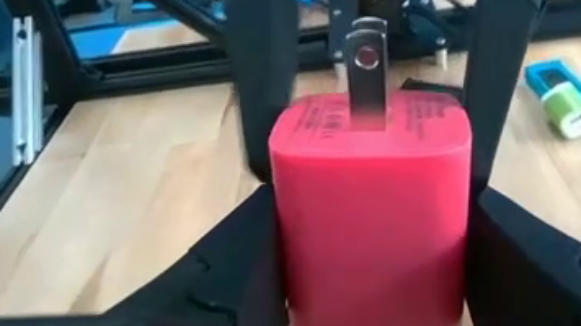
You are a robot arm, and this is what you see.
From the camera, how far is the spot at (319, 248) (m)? 0.084
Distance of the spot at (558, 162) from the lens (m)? 0.390
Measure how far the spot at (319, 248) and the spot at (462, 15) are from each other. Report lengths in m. 0.538
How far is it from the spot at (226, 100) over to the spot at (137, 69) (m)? 0.135
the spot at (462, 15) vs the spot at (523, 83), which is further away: spot at (462, 15)
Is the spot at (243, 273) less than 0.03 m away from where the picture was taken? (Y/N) N
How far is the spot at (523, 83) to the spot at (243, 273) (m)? 0.471
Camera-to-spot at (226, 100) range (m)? 0.552
